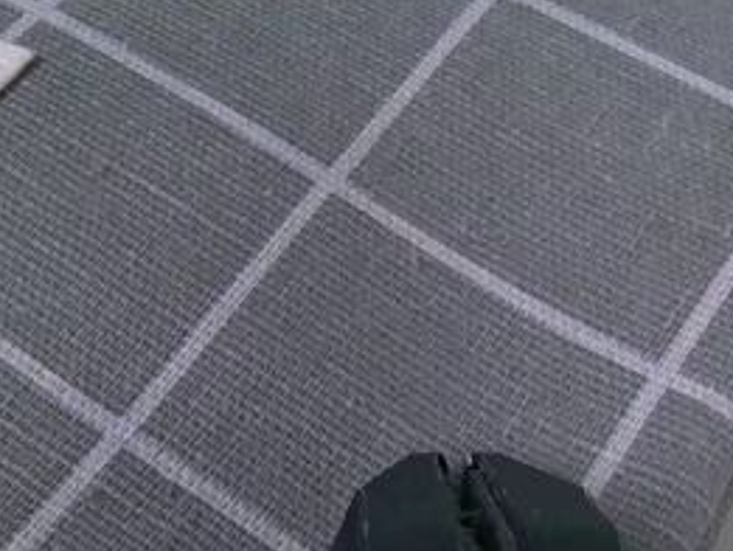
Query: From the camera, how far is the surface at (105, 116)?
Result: 12.4 centimeters
